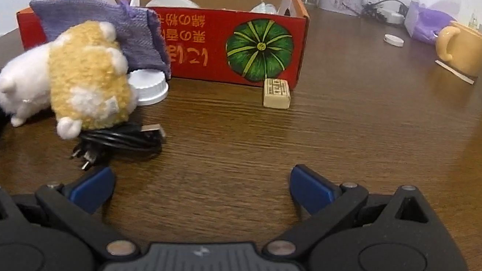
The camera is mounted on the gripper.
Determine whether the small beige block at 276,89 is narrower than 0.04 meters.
Yes.

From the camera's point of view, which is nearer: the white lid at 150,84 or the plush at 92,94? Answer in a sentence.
Of the white lid at 150,84 and the plush at 92,94, the camera is closer to the plush.

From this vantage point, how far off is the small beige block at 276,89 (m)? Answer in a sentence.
The photo places the small beige block at 276,89 at a depth of 0.228 meters.

